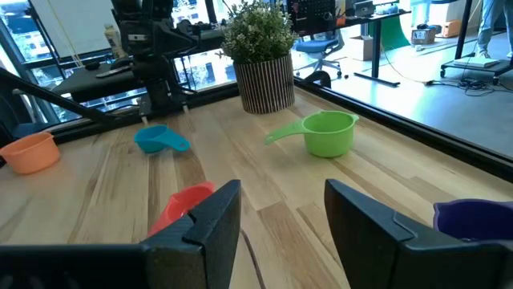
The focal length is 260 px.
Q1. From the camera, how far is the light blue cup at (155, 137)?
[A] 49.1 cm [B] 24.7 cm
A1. A

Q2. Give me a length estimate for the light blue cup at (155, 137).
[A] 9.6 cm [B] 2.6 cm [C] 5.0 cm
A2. A

